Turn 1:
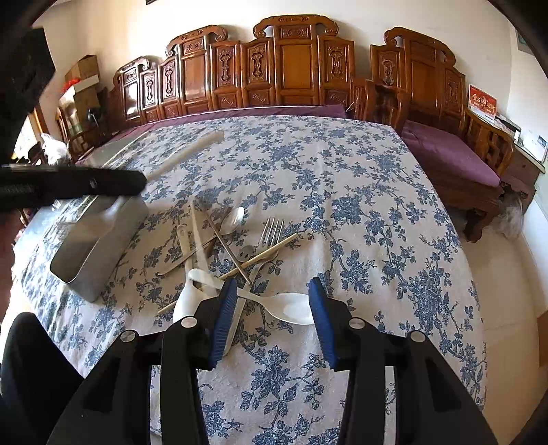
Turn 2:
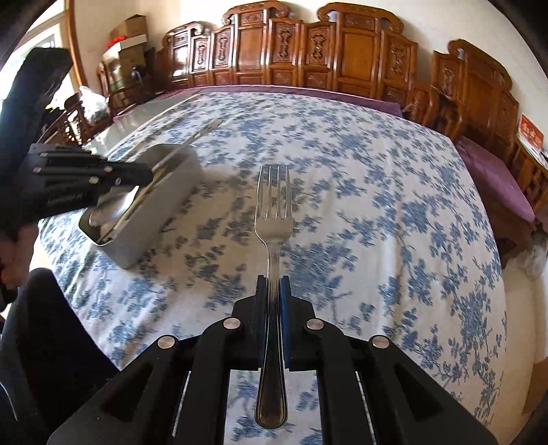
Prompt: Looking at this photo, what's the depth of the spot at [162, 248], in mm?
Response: 248 millimeters

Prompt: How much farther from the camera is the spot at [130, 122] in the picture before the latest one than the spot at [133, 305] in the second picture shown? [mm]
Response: 1207 millimeters

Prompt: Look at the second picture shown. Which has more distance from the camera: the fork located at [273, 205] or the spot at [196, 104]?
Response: The spot at [196, 104]

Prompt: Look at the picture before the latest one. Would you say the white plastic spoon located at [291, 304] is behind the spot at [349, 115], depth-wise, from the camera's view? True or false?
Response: False

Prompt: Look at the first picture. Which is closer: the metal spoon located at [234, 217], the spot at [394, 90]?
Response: The metal spoon located at [234, 217]

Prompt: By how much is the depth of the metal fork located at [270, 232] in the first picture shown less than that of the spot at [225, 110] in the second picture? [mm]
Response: 263 millimeters

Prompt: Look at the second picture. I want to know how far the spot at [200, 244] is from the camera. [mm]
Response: 249 millimeters

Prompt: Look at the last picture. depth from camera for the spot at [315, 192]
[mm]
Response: 297 millimeters

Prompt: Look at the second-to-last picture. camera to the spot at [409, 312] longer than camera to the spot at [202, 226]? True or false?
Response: False

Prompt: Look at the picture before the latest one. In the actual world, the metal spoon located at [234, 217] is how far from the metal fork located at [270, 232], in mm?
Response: 63 millimeters

